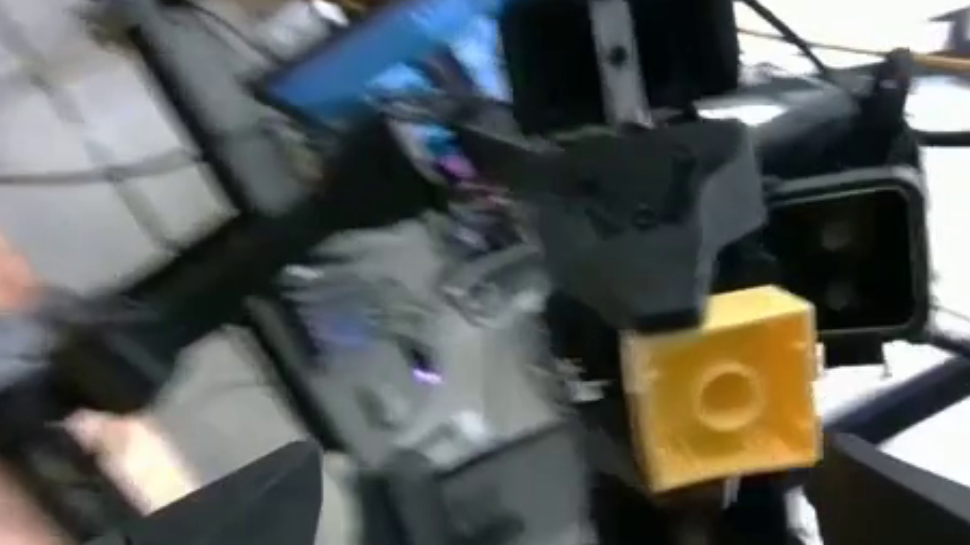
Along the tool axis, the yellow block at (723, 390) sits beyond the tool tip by 18 millimetres.
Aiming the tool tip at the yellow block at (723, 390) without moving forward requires 29 millimetres to the right and 5 millimetres up.
